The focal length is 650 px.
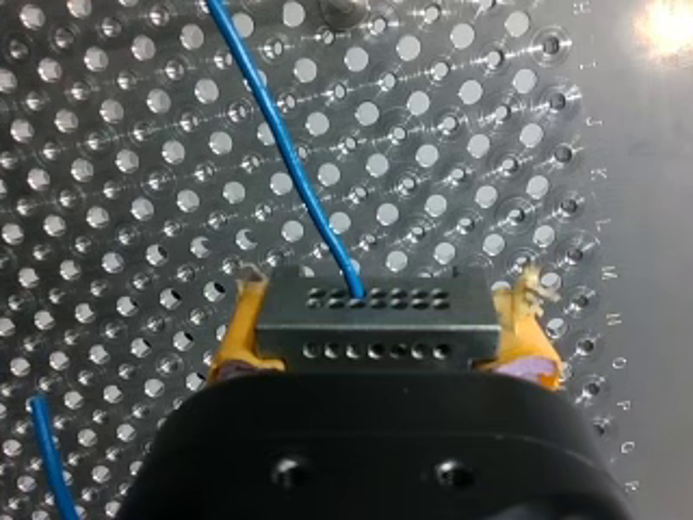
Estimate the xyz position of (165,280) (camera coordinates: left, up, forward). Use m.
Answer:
(0.078, -0.009, 0.283)

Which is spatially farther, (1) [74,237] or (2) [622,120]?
(1) [74,237]

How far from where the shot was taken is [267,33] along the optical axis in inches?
9.77

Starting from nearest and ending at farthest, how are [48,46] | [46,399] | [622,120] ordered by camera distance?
[622,120] < [48,46] < [46,399]

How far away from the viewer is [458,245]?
0.858ft

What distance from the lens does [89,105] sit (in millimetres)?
265

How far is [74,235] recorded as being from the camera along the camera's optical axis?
282mm

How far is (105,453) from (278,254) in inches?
5.25

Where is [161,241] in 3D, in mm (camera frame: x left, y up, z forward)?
(78, 8, 278)

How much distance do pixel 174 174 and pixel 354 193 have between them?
0.074m

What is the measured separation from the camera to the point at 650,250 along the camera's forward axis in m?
0.252

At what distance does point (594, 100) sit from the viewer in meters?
0.239

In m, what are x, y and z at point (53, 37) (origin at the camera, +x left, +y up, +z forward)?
(0.114, 0.086, 0.260)

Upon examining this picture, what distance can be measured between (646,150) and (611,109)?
0.068 feet

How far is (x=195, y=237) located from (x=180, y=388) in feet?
0.239

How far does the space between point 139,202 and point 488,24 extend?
156 millimetres

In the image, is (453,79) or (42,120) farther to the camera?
(42,120)

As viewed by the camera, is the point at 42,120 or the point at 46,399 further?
the point at 46,399

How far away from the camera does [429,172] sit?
25.5cm

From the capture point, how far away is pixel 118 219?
0.278 metres

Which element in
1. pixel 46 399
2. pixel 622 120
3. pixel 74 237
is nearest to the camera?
pixel 622 120

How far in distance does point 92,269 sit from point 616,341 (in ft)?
0.736

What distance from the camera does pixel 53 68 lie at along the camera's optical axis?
263mm
